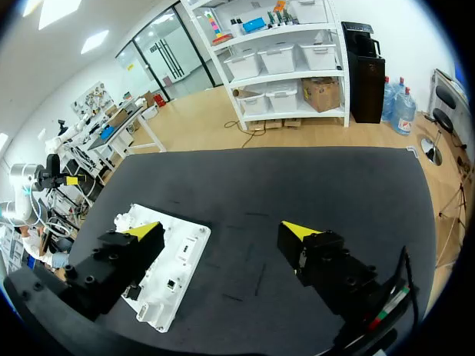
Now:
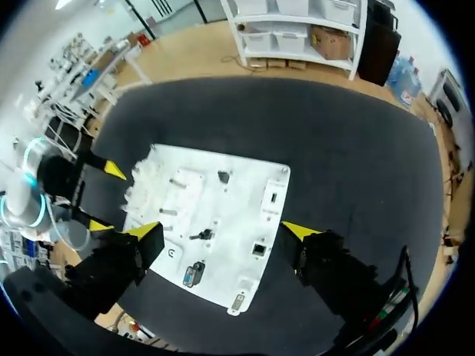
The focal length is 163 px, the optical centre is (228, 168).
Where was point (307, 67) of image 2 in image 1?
[302, 123]
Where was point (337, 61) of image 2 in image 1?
[329, 111]
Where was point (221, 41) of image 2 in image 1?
[226, 106]
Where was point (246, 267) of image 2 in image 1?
[168, 297]
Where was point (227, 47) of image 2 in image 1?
[231, 111]
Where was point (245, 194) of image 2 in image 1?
[176, 245]
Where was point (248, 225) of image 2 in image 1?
[174, 267]
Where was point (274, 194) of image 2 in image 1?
[188, 246]
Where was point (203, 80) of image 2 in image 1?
[176, 155]
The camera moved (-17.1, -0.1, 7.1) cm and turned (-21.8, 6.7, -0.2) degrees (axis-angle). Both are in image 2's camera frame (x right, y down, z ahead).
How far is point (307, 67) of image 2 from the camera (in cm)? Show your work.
In image 1: (302, 123)
Lens distortion: too large to triangulate
Depth ~ 119.2 cm
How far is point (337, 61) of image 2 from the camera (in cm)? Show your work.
In image 1: (329, 111)
Lens distortion: too large to triangulate
Depth ~ 95.2 cm
